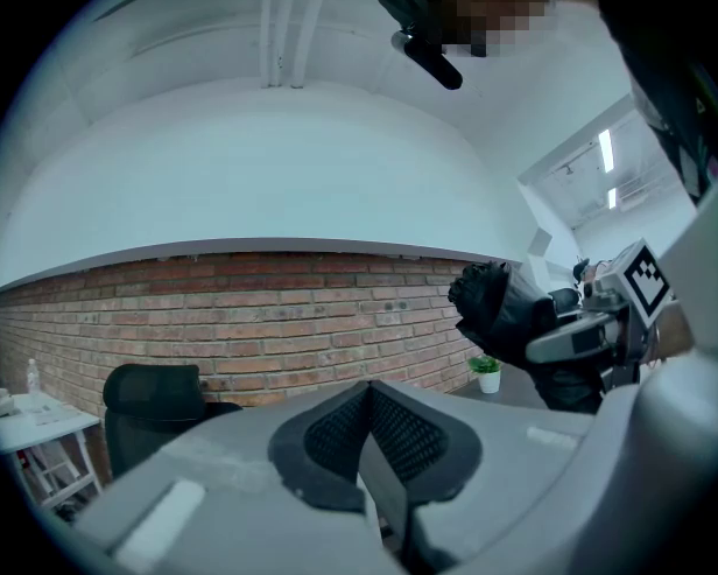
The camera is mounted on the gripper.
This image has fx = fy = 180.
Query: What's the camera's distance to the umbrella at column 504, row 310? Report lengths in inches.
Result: 5.6 in
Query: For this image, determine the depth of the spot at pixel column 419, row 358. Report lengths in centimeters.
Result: 69.2 cm
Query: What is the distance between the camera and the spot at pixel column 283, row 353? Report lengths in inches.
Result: 21.5 in
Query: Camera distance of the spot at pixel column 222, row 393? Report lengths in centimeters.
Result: 44.1 cm
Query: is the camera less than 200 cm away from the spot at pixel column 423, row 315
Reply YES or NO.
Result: YES
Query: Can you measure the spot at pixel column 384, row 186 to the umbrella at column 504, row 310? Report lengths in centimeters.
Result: 70.8 cm
